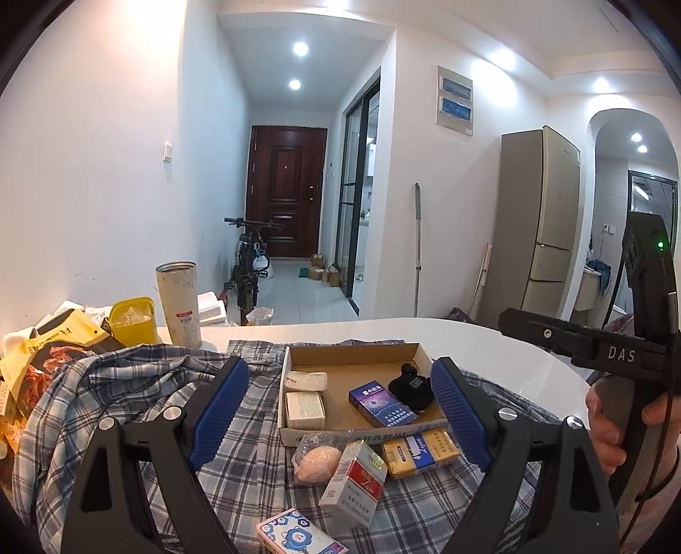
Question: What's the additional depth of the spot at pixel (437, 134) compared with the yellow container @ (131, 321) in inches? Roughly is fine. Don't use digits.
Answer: forty-two inches

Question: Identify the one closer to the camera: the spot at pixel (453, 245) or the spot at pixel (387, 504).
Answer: the spot at pixel (387, 504)

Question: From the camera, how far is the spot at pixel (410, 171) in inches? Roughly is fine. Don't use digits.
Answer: fifty-nine inches

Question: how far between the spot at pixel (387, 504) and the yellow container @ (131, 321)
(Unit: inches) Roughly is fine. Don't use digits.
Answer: twenty inches

